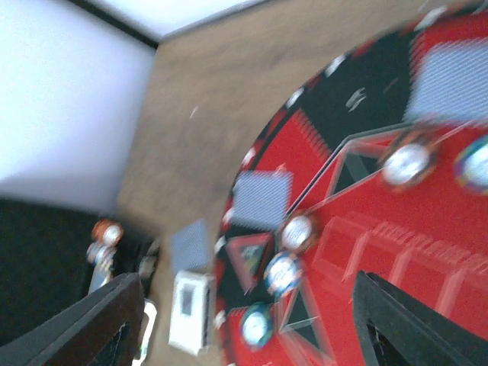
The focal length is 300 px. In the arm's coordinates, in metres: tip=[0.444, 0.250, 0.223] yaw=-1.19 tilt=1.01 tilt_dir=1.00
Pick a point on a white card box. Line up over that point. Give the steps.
White card box: pixel (194, 293)
Spot straight below the gripper: (418, 285)
Gap right in the image ≈ -0.267 m
Gap up in the image ≈ -0.011 m
Image right, in the arm's axes = (cos(yaw), sin(yaw)) = (cos(-1.19), sin(-1.19)) = (0.372, -0.928)
Image up, in the arm's axes = (-sin(yaw), cos(yaw)) = (0.928, 0.372)
Move = gap right · image right + gap up · image up = -0.267 · (0.372, -0.928) + (-0.011) · (0.928, 0.372) = (-0.110, 0.244) m
New position = tip + move = (0.444, 0.250) + (-0.110, 0.244) = (0.334, 0.494) m
Length of the move = √((-0.110)² + 0.244²) = 0.268 m
Already lined up (within 0.02 m)? 0.268 ≥ 0.02, so no
